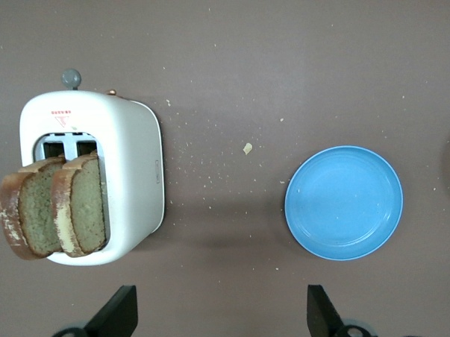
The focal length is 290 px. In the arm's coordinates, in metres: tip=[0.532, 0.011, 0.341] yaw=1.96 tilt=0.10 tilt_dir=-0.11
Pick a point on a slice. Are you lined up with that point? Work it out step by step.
Slice: pixel (25, 204)
Going straight down, the gripper lands at: (244, 183)
Offset right in the image ≈ -0.214 m
Offset up in the image ≈ 0.020 m (measured in the arm's xy plane; from this camera angle, the point appears below the landing spot)
Image right, in the arm's axes = (cos(yaw), sin(yaw)) = (cos(1.96), sin(1.96)) = (-0.379, 0.925)
Image up, in the arm's axes = (-sin(yaw), cos(yaw)) = (-0.925, -0.379)
Move = offset right × image right + offset up × image up = -0.214 × (-0.379, 0.925) + 0.020 × (-0.925, -0.379) = (0.063, -0.206) m
Target = tip + move = (0.532, 0.011) + (0.063, -0.206) = (0.595, -0.195) m
Distance to move = √(0.063² + (-0.206)²) = 0.215 m
Lined up (within 0.02 m)? 0.215 ≥ 0.02, so no
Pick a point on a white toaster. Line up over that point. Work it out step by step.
White toaster: pixel (73, 123)
Going straight down, the gripper lands at: (244, 183)
Offset right in the image ≈ -0.195 m
Offset up in the image ≈ 0.103 m
Image right, in the arm's axes = (cos(yaw), sin(yaw)) = (cos(1.96), sin(1.96)) = (-0.379, 0.925)
Image up, in the arm's axes = (-sin(yaw), cos(yaw)) = (-0.925, -0.379)
Move = offset right × image right + offset up × image up = -0.195 × (-0.379, 0.925) + 0.103 × (-0.925, -0.379) = (-0.021, -0.219) m
Target = tip + move = (0.532, 0.011) + (-0.021, -0.219) = (0.511, -0.208) m
Distance to move = √((-0.021)² + (-0.219)²) = 0.220 m
Lined up already (within 0.02 m)? 0.220 ≥ 0.02, so no
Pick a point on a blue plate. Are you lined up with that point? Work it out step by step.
Blue plate: pixel (344, 197)
Going straight down, the gripper lands at: (244, 183)
Offset right in the image ≈ 0.173 m
Offset up in the image ≈ -0.026 m
Image right, in the arm's axes = (cos(yaw), sin(yaw)) = (cos(1.96), sin(1.96)) = (-0.379, 0.925)
Image up, in the arm's axes = (-sin(yaw), cos(yaw)) = (-0.925, -0.379)
Move = offset right × image right + offset up × image up = 0.173 × (-0.379, 0.925) + (-0.026) × (-0.925, -0.379) = (-0.042, 0.170) m
Target = tip + move = (0.532, 0.011) + (-0.042, 0.170) = (0.490, 0.181) m
Distance to move = √((-0.042)² + 0.170²) = 0.175 m
Lined up (within 0.02 m)? 0.175 ≥ 0.02, so no
